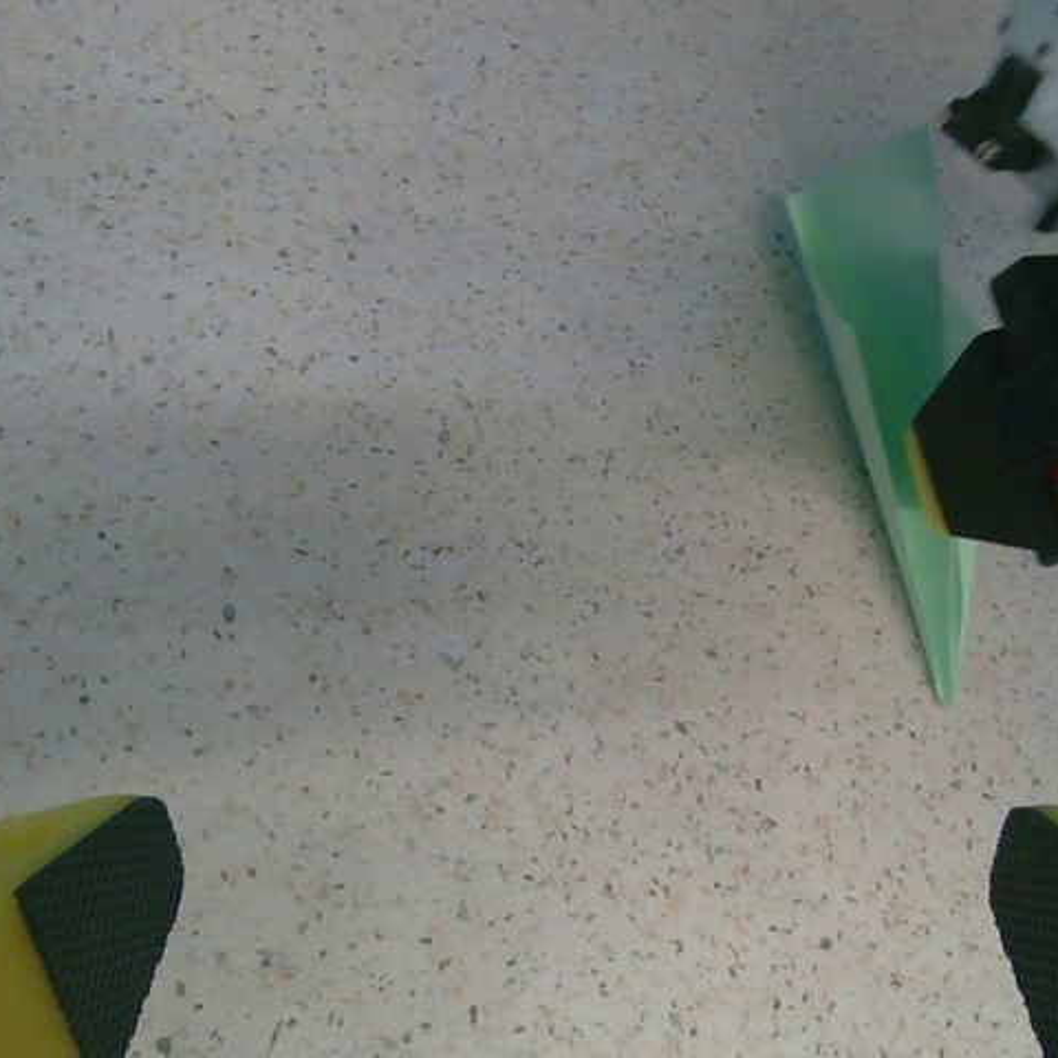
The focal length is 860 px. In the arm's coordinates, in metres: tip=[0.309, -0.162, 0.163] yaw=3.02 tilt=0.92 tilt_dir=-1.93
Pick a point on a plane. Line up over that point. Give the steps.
Plane: at (887, 355)
Where the gripper would land: (417, 875)
Offset right in the picture ~ 0.154 m
Offset up in the picture ~ 0.180 m
Picture right, in the arm's axes = (cos(yaw), sin(yaw)) = (cos(3.02), sin(3.02)) = (-0.993, 0.121)
Picture up, in the arm's axes = (-sin(yaw), cos(yaw)) = (-0.121, -0.993)
Move = offset right * picture right + offset up * picture up = 0.154 * (-0.993, 0.121) + 0.180 * (-0.121, -0.993) = (-0.175, -0.160) m
New position = tip + move = (0.309, -0.162) + (-0.175, -0.160) = (0.134, -0.322) m
Length of the move = sqrt((-0.175)**2 + (-0.160)**2) = 0.237 m
Lined up already (within 0.02 m)? 0.237 >= 0.02, so no
